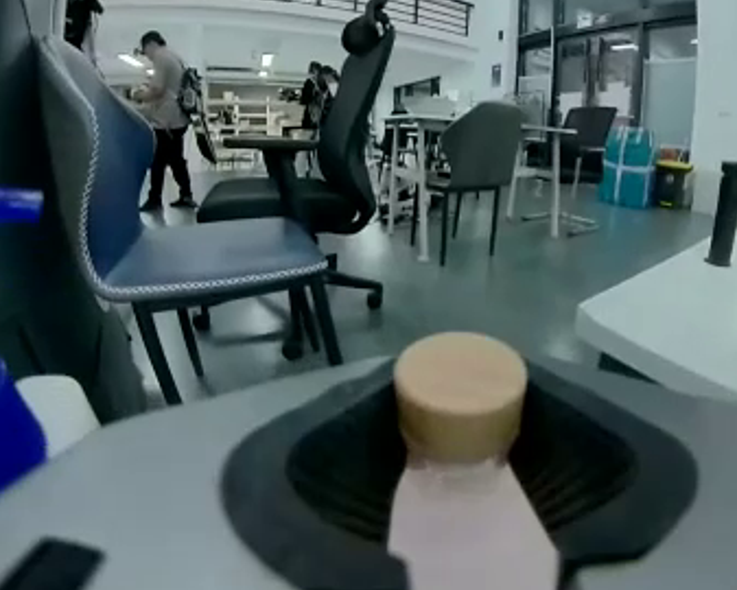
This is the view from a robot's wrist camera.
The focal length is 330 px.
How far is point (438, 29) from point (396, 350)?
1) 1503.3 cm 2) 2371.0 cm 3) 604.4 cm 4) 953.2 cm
3) 604.4 cm
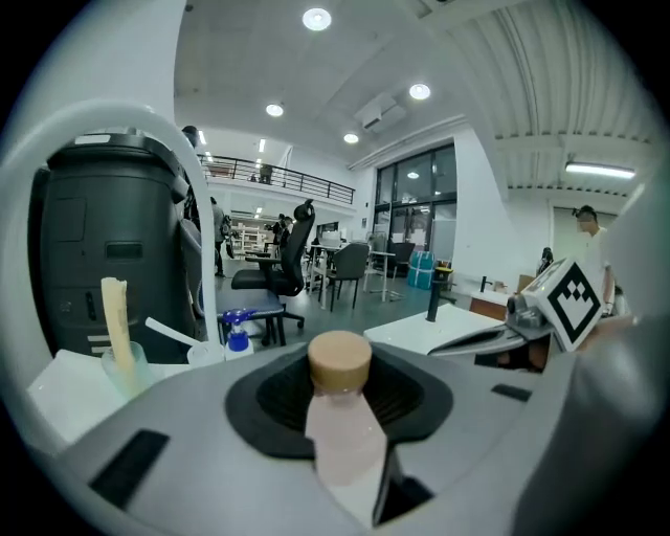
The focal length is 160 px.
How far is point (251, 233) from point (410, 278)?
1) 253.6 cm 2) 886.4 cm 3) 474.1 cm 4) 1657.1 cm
3) 474.1 cm
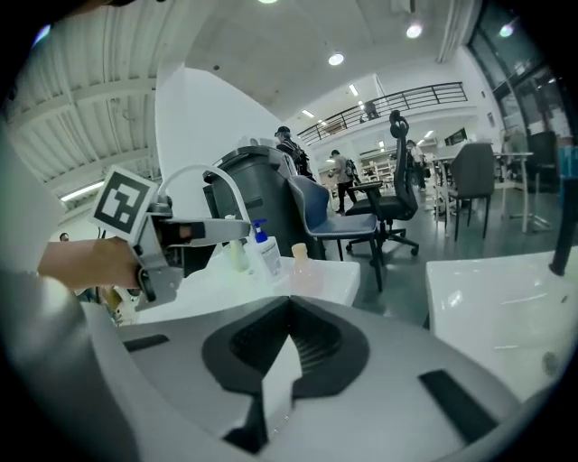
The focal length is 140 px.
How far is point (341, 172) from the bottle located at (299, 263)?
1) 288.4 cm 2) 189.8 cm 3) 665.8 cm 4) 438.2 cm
1) 288.4 cm
